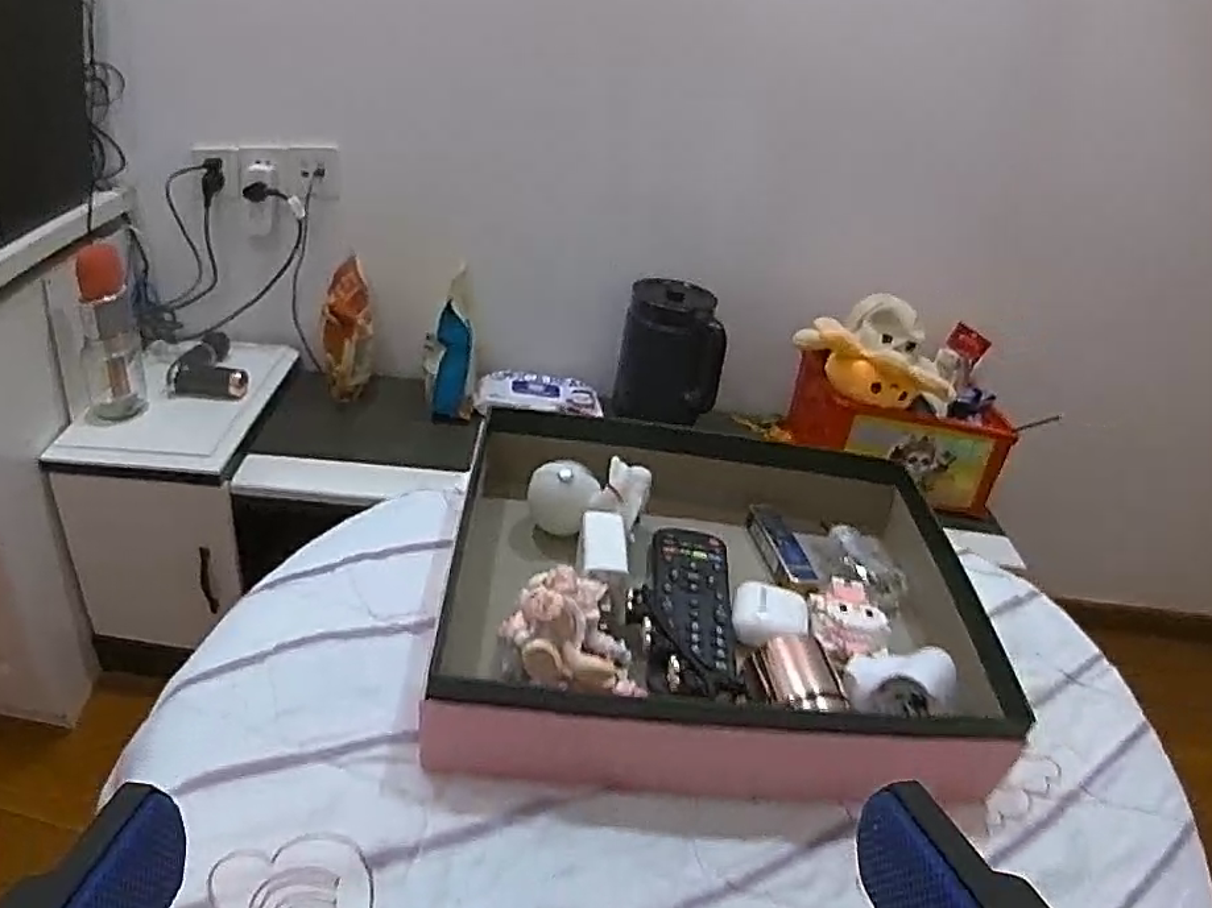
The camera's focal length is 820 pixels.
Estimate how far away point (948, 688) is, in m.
0.35
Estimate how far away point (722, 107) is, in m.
1.06
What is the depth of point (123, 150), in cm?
112.5
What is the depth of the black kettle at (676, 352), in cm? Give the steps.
Physical size ≈ 16.0 cm
Edge pixels: (619, 343), (723, 361)
Size in pixels = √((723 − 619)² + (361 − 343)²) = 106 px
Distance = focal length × physical size / size in pixels = 820 × 16.0 / 106 = 123.8 cm
